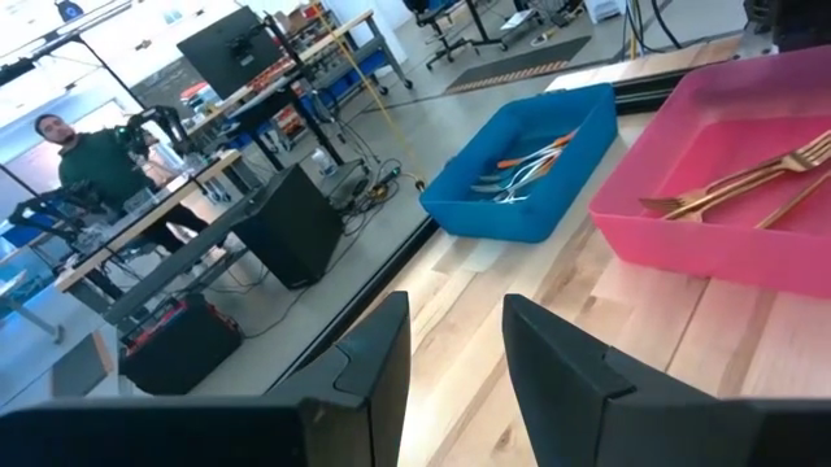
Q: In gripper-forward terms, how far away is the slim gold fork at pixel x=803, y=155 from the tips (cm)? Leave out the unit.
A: 27.7
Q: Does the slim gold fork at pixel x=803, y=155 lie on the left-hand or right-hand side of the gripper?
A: right
